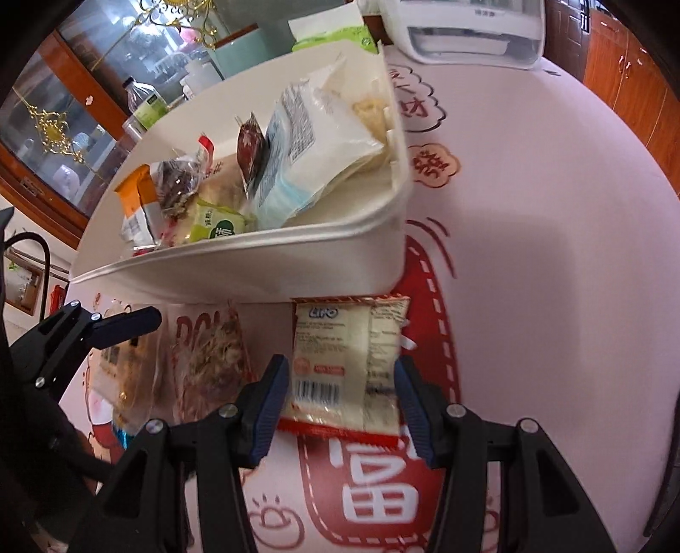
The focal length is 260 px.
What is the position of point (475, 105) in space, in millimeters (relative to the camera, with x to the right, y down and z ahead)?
(149, -207, 204)

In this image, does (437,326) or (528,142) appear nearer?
(437,326)

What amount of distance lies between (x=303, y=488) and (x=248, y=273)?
0.427 ft

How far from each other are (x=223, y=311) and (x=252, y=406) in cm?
12.2

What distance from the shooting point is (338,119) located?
118mm

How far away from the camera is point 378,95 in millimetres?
217

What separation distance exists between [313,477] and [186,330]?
0.151 m

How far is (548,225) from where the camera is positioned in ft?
0.461

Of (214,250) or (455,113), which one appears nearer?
(214,250)

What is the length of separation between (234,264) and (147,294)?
12.8cm

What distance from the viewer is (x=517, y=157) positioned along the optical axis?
0.167 meters

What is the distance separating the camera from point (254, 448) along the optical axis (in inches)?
2.60

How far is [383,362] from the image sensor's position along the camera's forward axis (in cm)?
12.7

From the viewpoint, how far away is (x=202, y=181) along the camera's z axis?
194mm

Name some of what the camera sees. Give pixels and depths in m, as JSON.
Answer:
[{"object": "printed tablecloth", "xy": [552, 255], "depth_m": 0.133}]

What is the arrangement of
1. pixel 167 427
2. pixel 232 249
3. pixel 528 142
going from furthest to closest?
pixel 528 142, pixel 232 249, pixel 167 427

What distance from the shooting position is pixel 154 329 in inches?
5.66

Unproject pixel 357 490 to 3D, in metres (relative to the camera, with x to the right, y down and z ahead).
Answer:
(0.010, 0.113, 0.118)
